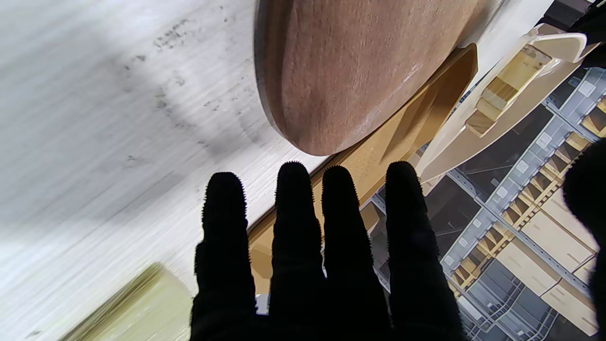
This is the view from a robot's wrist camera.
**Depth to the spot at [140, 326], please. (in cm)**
about 16.7 cm

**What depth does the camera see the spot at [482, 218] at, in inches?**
about 21.1 in

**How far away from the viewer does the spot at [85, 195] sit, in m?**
about 0.093 m

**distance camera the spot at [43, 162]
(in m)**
about 0.077 m

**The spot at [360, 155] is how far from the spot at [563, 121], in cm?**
about 55.3 cm

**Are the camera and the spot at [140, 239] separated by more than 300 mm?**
no

